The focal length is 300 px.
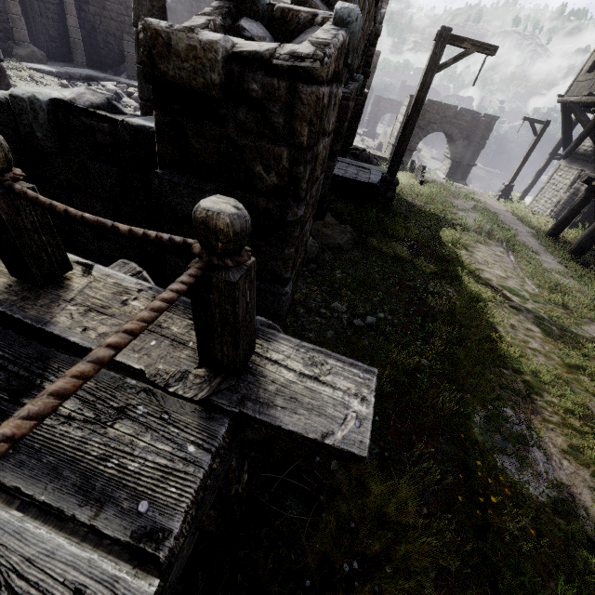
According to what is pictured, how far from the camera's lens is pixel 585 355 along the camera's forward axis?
5.38 metres

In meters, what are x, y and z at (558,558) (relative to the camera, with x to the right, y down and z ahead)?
(2.31, 2.31, 2.63)

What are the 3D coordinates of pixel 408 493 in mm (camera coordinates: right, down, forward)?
(1040, 1832, 2785)

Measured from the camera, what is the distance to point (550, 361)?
4977mm

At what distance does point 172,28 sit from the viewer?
6.86 ft

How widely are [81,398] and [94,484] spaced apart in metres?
0.37

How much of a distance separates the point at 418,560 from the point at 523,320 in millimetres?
5236

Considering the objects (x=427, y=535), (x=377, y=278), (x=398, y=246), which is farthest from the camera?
(x=398, y=246)

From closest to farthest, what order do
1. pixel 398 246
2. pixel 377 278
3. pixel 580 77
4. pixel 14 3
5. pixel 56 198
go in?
pixel 56 198 → pixel 377 278 → pixel 398 246 → pixel 14 3 → pixel 580 77

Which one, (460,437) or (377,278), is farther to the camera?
(377,278)

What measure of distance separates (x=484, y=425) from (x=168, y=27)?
5028 mm

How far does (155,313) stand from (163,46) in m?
2.34

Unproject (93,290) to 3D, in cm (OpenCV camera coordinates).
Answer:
(-109, -4, 158)

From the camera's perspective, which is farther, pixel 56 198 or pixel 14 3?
pixel 14 3

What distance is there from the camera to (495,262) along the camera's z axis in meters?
8.18

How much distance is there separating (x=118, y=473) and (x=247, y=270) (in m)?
0.85

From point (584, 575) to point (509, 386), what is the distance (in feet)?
6.80

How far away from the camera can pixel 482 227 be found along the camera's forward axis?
10.2 m

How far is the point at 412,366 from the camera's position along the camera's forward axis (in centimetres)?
440

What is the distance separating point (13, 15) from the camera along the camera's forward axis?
559 inches

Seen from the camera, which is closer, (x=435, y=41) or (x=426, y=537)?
(x=426, y=537)

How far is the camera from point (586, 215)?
1512 cm

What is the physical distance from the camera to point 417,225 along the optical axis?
977cm
